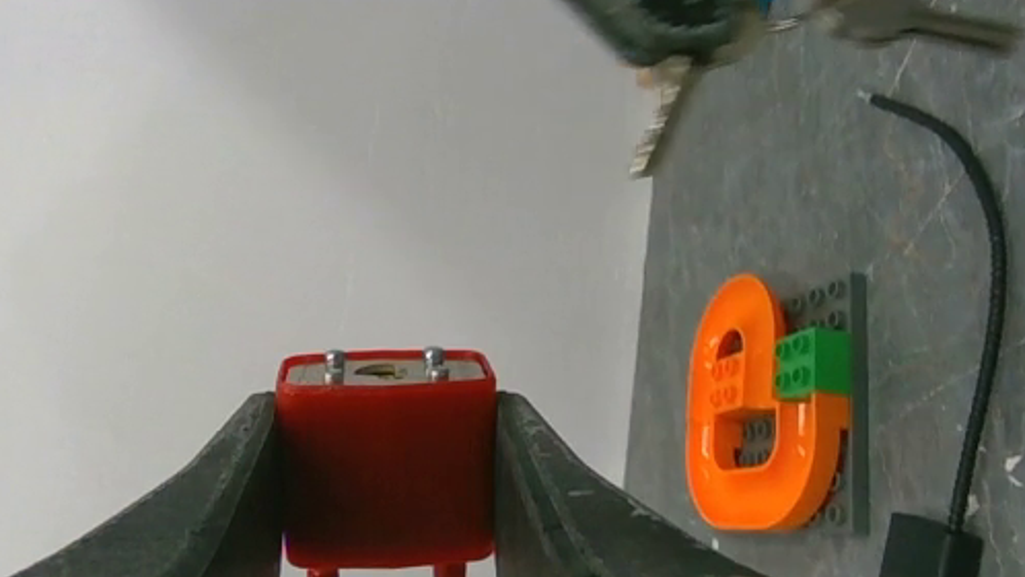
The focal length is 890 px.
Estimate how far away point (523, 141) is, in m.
0.757
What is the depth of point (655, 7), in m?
0.118
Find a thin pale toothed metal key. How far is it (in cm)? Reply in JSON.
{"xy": [871, 15], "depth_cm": 12.1}
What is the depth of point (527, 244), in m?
0.744
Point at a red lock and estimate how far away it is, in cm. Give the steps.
Location: (385, 413)
Opposite edges: (385, 351), (385, 567)
Size in the image = 567 - 351 = 216 px
True size: about 3.3 cm
Depth = focal length * true size / size in the image = 890 * 3.3 / 216 = 13.6 cm
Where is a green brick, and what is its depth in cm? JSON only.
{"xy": [816, 369], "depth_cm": 42.5}
